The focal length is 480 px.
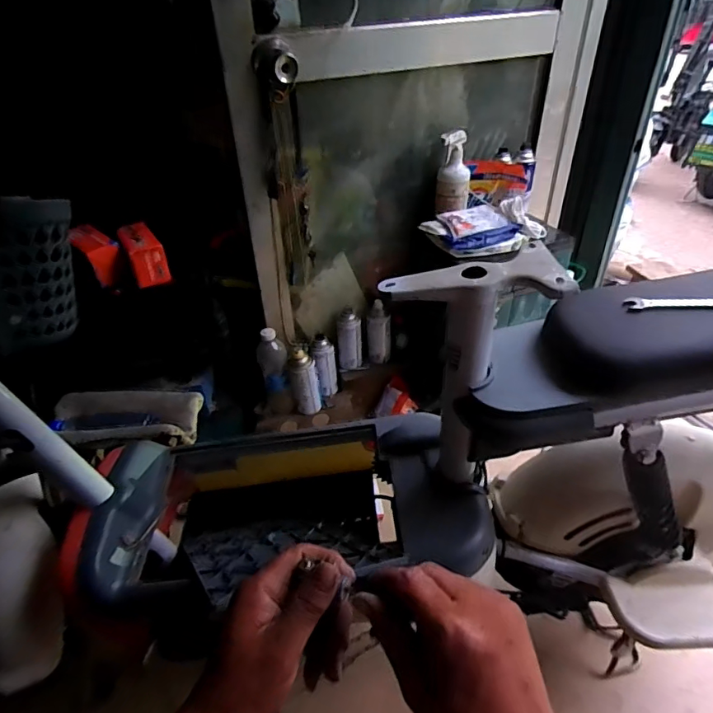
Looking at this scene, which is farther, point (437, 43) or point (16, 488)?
point (437, 43)

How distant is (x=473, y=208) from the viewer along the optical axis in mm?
1057

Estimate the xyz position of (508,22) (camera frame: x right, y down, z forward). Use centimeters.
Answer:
(31.3, -68.6, 97.7)

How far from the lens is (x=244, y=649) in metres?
0.33

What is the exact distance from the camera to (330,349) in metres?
1.17

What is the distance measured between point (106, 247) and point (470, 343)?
2.361ft

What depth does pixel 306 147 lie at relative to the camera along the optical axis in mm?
930

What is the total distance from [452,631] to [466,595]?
3.3 centimetres

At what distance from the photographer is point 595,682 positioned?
0.83 metres

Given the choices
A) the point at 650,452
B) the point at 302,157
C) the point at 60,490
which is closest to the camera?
the point at 650,452

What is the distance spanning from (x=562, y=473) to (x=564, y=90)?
2.911 ft

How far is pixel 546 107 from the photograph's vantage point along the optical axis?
1.08 meters

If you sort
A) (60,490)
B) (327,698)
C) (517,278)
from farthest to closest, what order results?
(327,698), (60,490), (517,278)

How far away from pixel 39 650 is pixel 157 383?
0.49 meters

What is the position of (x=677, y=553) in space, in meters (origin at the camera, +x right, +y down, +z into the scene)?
(0.421, 0.258, 0.651)

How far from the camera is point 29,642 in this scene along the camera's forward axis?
26.67 inches

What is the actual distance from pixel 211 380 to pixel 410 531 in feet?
2.26

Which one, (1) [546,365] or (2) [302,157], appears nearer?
(1) [546,365]

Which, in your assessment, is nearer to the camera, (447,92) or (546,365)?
(546,365)

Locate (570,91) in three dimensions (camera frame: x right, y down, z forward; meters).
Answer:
(0.496, -0.615, 1.109)

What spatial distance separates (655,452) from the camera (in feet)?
1.72

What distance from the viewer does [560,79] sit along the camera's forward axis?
1.07m

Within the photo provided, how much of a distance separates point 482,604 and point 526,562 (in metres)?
0.43
